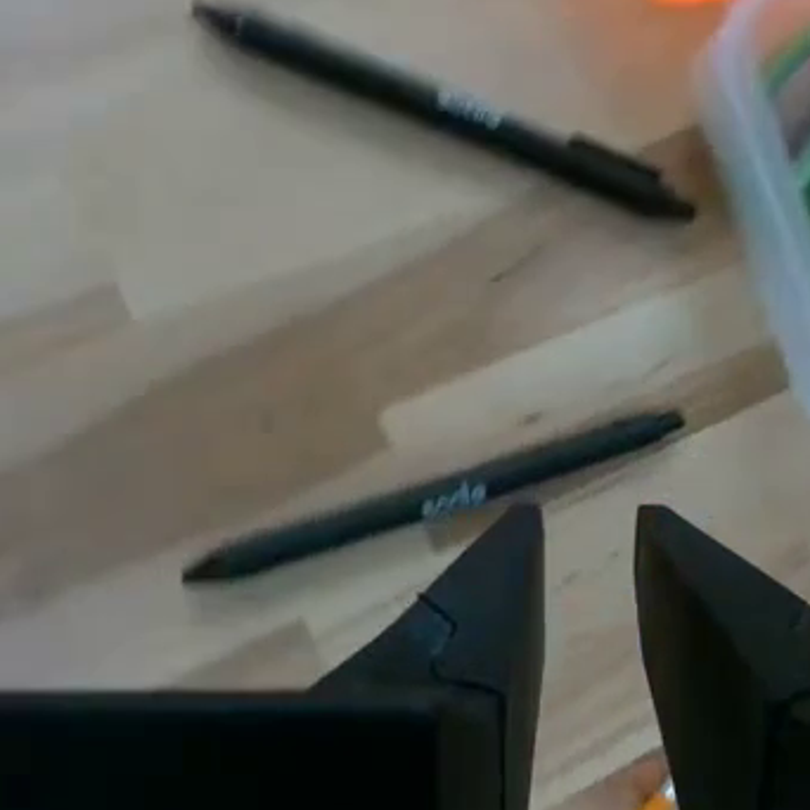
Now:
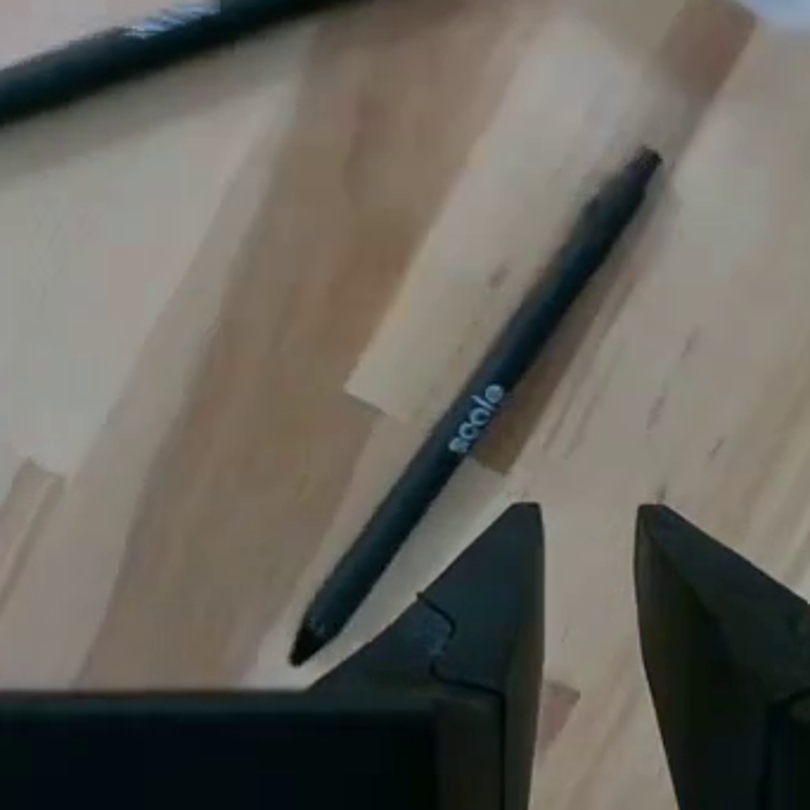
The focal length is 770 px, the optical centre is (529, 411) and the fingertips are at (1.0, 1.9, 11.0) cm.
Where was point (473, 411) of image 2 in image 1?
[456, 493]
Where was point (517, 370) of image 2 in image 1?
[506, 486]
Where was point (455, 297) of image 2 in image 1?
[500, 409]
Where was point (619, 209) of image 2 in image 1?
[640, 435]
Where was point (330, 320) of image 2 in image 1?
[408, 361]
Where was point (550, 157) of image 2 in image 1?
[617, 372]
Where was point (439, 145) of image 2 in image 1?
[562, 308]
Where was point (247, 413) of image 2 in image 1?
[300, 377]
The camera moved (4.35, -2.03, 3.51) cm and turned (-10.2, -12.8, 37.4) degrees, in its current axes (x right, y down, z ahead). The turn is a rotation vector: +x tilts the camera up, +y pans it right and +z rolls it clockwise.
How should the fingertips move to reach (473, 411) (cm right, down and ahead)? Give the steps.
Same point in image 1: (456, 493)
Lens distortion: small
Corrected for the turn = (456, 493) rotated by (10.2, 12.8, -37.4) degrees = (639, 337)
Parallax in x = 639 - 473 = 166 px
Pixels from centre = 639 - 529 = 110 px
Depth = (focal length * move right - pixels from centre * move ahead) / parallax = (770 * 4.35 - 110 * 3.51) / 166 = (3349.5 - 386.1) / 166 = 2963.4 / 166 = 17.9 cm
Right of the camera = (x - centre x) * depth / focal length = (473 - 529) * 17.9 / 770 = -1.3 cm
Down from the camera = (y - centre y) * depth / focal length = (411 - 411) * 17.9 / 770 = 0.0 cm
Offset = (right, down, depth) - fingertips = (-1.3, 0.0, 17.9) - (1.0, 1.9, 11.0) = (-2.3, -1.9, 6.9) cm
Between the fingers? no
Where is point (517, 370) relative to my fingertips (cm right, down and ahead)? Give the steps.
Same point in image 1: (506, 486)
Lens distortion: small
Corrected for the turn = (506, 486) rotated by (10.2, 12.8, -37.4) degrees = (676, 301)
Parallax in x = 676 - 517 = 159 px
Pixels from centre = 676 - 529 = 147 px
Depth = (focal length * move right - pixels from centre * move ahead) / parallax = (770 * 4.35 - 147 * 3.51) / 159 = (3349.5 - 515.97) / 159 = 2833.53 / 159 = 17.8 cm
Right of the camera = (x - centre x) * depth / focal length = (517 - 529) * 17.8 / 770 = -0.3 cm
Down from the camera = (y - centre y) * depth / focal length = (370 - 411) * 17.8 / 770 = -0.9 cm
Offset = (right, down, depth) - fingertips = (-0.3, -0.9, 17.8) - (1.0, 1.9, 11.0) = (-1.3, -2.8, 6.8) cm
Between the fingers? no
